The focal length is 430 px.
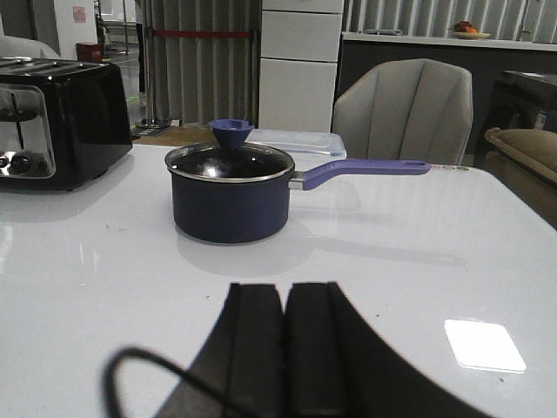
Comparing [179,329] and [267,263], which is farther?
[267,263]

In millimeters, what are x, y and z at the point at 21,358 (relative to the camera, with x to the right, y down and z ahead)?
(-209, 131, 355)

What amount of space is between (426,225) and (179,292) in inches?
14.88

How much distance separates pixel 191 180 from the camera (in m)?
0.519

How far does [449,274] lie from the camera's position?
1.679 feet

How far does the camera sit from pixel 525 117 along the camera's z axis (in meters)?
1.868

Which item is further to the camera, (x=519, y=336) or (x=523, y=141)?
(x=523, y=141)

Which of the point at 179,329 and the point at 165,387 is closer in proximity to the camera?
the point at 165,387

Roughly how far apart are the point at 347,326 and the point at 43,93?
63.9 centimetres

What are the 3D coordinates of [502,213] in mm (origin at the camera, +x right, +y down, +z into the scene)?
(364, 24, 692)

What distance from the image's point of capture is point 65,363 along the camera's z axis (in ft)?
1.155

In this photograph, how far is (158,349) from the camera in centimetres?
37.1

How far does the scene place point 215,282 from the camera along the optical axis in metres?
0.468

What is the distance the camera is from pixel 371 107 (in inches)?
63.87

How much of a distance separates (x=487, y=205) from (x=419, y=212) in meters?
0.133

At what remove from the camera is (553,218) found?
4.196 ft

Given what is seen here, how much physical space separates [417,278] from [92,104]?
22.04 inches

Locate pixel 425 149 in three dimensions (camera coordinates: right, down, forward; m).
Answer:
(0.539, -0.179, 1.551)

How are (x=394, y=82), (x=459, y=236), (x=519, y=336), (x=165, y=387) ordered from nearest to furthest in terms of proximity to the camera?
(x=165, y=387), (x=519, y=336), (x=459, y=236), (x=394, y=82)

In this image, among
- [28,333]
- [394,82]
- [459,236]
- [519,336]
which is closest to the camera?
[28,333]

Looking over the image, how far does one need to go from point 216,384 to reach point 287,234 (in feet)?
1.675

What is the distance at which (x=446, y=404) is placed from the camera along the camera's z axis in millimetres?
71

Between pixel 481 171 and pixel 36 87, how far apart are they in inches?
32.08
